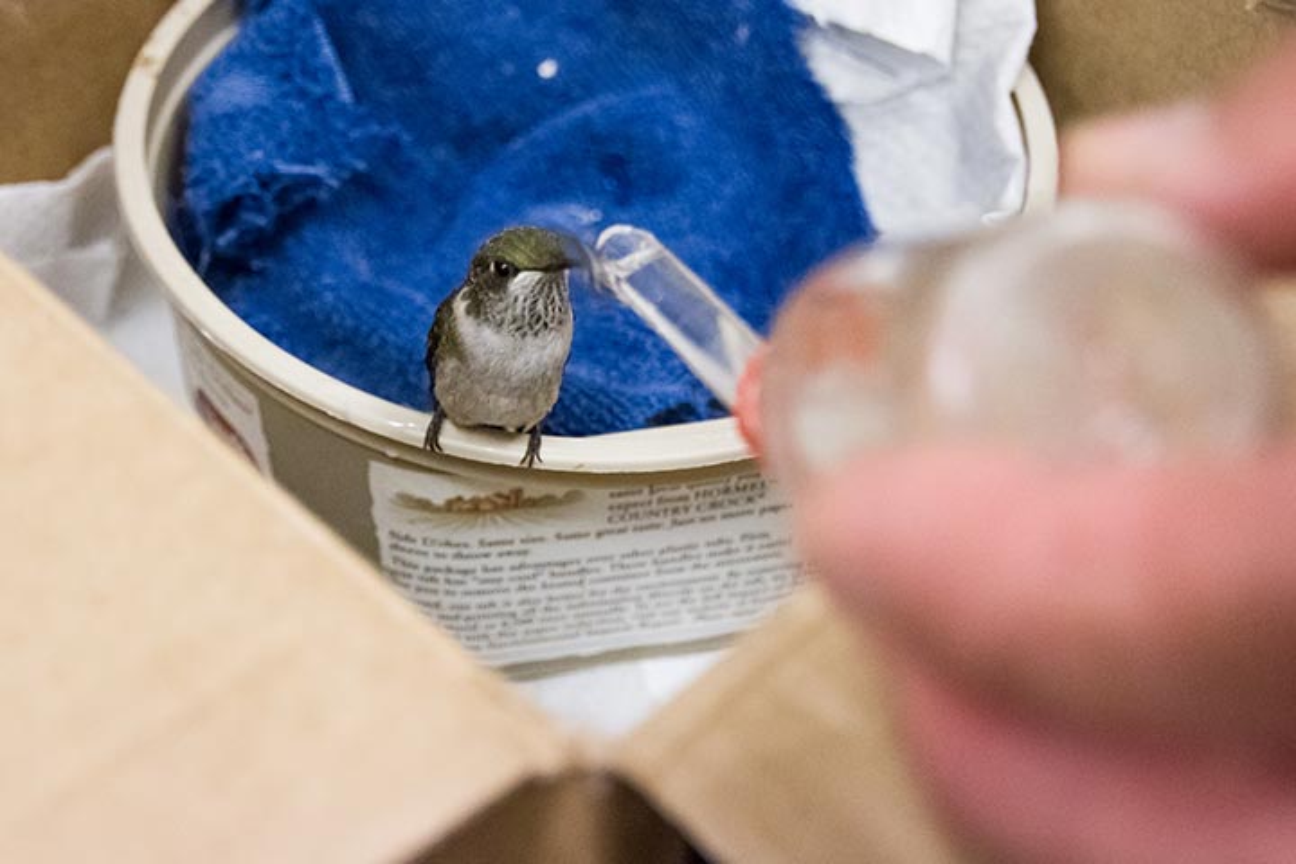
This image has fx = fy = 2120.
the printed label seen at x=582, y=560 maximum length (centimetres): 7
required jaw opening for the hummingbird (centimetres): 2
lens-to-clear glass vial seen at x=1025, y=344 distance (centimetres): 20
